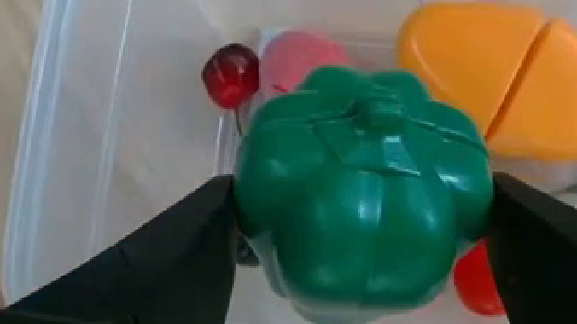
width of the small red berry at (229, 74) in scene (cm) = 2
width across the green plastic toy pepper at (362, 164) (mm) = 42
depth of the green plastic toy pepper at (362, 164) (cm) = 9
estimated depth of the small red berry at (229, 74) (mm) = 197
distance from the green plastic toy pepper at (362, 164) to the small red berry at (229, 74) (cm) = 12
